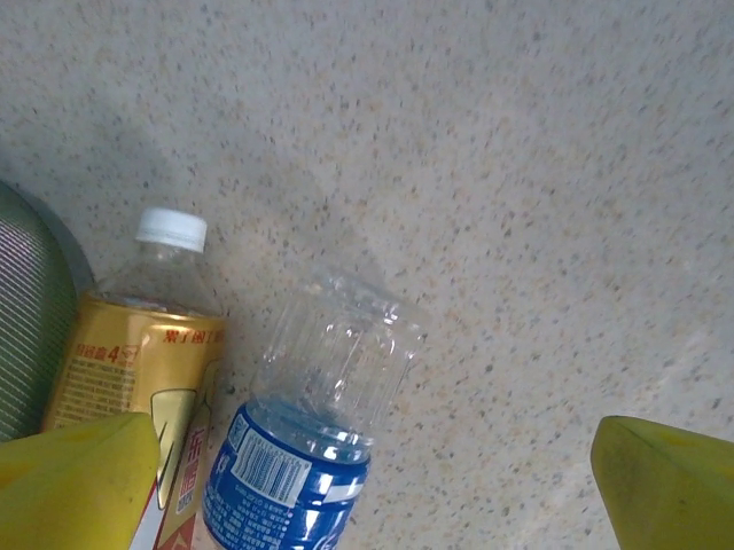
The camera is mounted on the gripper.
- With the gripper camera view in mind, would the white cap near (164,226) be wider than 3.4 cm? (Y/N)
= N.
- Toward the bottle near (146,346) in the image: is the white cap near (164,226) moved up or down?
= down
